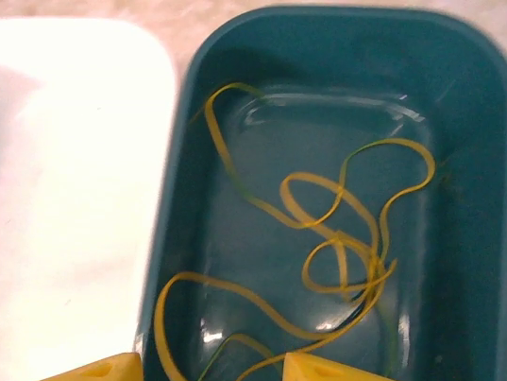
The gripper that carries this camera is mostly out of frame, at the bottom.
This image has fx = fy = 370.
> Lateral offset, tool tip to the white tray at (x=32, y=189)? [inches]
left 5.2 in
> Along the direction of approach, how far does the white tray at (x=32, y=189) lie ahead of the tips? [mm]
193 mm
